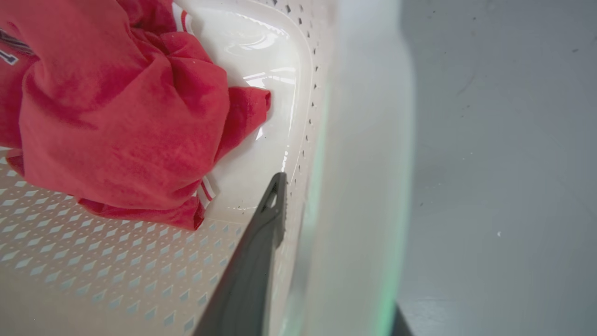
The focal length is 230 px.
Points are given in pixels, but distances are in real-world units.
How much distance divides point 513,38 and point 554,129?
0.286ft

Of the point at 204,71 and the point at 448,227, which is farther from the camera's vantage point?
the point at 448,227

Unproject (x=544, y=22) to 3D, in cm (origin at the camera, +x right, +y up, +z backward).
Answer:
(19.3, 11.1, -16.6)

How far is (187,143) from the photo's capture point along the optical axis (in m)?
0.159

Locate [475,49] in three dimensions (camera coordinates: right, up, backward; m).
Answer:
(0.144, 0.093, -0.180)

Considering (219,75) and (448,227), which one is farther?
(448,227)

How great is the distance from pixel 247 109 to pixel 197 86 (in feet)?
0.131

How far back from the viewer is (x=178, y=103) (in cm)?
15.0

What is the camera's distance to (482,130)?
19.7 cm

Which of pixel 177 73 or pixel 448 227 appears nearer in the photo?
pixel 177 73

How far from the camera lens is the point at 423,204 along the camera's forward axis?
0.224m

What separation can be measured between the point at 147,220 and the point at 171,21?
0.493ft

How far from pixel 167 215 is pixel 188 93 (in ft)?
0.322

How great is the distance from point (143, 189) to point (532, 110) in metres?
0.310

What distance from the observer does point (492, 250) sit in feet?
0.728

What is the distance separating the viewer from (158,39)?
0.497 ft

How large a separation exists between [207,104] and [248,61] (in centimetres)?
5.3

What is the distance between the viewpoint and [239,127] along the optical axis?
0.184 m

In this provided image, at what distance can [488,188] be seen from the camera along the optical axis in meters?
0.210

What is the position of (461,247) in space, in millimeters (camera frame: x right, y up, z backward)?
(166, -82, -227)

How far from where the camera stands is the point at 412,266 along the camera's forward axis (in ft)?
0.762
